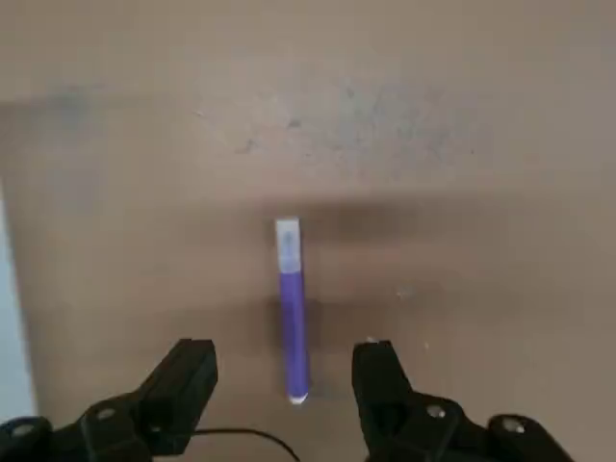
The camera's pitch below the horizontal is 80 degrees.
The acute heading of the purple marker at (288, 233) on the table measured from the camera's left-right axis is 86 degrees.
